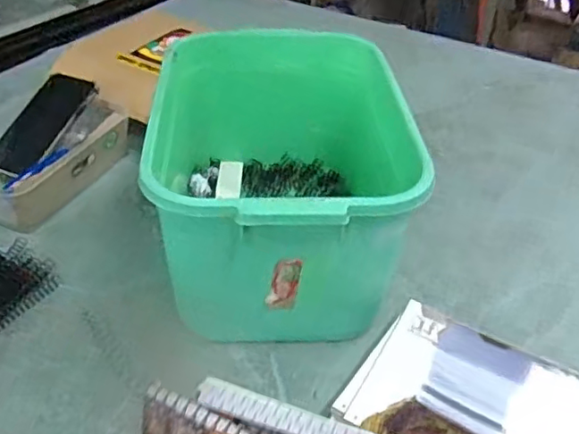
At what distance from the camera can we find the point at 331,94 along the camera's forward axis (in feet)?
2.460

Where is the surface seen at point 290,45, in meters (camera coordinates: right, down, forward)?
(0.001, -0.204, 0.703)

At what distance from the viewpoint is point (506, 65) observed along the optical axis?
1.144m

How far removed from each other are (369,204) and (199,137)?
37.8 centimetres

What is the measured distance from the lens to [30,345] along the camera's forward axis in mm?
555

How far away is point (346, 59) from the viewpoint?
71.9 cm

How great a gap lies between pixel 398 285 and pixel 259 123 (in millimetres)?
283

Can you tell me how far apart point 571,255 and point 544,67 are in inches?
23.11

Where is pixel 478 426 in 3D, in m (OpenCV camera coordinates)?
(0.146, 0.163, 0.479)

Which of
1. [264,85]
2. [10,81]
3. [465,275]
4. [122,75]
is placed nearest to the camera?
[465,275]

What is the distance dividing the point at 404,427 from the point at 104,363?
0.273 meters

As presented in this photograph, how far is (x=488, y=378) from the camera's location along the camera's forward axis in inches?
20.14

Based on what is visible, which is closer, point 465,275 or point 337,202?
point 337,202

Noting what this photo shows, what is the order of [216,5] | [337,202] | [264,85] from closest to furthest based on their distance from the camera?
[337,202] → [264,85] → [216,5]

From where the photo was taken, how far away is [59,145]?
2.491ft

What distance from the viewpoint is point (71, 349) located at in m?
0.556

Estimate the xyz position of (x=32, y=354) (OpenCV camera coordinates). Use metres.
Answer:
(-0.241, 0.129, 0.546)

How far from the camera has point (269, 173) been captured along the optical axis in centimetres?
79.3

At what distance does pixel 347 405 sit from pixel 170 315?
20.5 cm

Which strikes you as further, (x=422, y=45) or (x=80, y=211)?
(x=422, y=45)

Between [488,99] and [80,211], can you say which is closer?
[80,211]

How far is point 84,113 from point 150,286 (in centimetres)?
29.4

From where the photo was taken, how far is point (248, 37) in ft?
2.238
